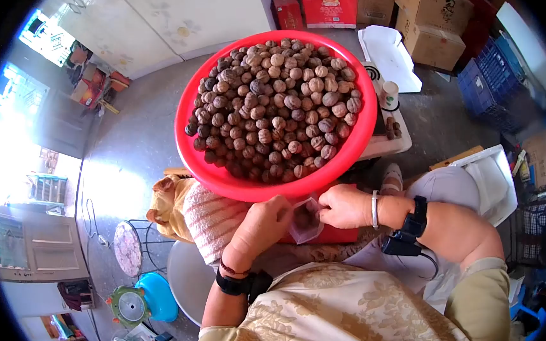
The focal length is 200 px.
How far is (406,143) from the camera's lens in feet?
1.666

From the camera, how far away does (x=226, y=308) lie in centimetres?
27.9

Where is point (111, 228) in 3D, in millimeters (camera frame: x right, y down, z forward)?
(-1405, 468, 1208)

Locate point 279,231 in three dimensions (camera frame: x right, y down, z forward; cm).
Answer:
(1.2, 10.8, 33.6)

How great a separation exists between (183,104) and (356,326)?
0.637 m

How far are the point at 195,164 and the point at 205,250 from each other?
20.7 centimetres

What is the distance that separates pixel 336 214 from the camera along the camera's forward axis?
0.984ft

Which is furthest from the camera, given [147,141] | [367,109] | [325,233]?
[147,141]

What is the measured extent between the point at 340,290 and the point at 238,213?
27.0cm

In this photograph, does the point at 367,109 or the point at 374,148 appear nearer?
the point at 367,109

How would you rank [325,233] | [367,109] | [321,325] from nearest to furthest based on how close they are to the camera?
[321,325] < [367,109] < [325,233]

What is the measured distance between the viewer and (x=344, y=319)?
0.632 feet

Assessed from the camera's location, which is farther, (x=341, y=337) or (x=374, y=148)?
(x=374, y=148)

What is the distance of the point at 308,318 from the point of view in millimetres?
198

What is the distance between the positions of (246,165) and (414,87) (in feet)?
3.220

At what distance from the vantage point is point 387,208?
0.810ft

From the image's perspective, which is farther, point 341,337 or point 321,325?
point 321,325

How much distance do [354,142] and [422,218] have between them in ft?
0.723

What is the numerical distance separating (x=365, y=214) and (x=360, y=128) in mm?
217

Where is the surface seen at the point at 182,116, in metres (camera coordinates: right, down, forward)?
(-0.261, -0.157, 0.505)

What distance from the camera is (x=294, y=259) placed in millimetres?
469

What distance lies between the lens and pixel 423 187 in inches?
12.73

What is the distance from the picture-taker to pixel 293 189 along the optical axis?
37.4cm
